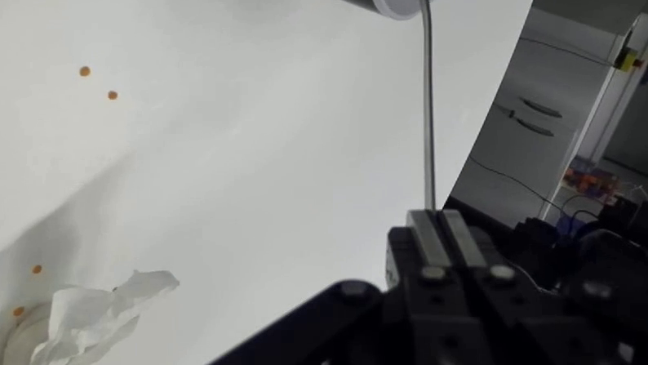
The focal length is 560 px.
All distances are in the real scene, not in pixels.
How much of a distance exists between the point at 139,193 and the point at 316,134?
16.6cm

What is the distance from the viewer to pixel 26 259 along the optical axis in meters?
0.26

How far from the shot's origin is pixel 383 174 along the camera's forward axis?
1.941 ft

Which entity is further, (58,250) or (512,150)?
(512,150)

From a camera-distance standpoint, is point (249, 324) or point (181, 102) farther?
point (249, 324)

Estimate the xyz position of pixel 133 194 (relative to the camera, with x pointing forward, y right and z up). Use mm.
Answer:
(293, -100, -6)

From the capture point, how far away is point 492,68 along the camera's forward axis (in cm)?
75.1

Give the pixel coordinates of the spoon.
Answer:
(428, 73)

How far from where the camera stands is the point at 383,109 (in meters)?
0.51

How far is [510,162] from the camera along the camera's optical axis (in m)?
2.51

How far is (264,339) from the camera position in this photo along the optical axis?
104mm

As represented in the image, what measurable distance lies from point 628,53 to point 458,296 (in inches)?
91.71

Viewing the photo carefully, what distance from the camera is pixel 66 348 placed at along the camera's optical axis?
26.6cm

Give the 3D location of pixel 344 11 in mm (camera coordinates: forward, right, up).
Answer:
(381, 14, 117)

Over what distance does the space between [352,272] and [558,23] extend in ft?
5.81

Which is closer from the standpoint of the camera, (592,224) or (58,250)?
(58,250)

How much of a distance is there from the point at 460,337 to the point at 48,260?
0.23 metres

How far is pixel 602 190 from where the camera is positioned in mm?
2533
